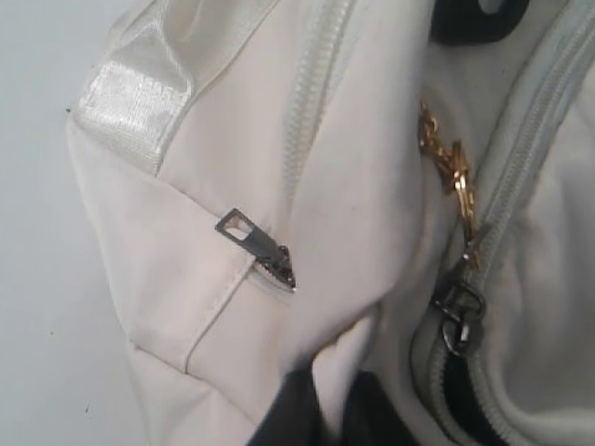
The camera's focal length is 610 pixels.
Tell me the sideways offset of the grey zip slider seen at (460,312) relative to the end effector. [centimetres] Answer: right 3cm
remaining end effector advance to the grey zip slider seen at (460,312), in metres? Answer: 0.03m
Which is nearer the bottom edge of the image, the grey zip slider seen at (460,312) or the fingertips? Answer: the fingertips
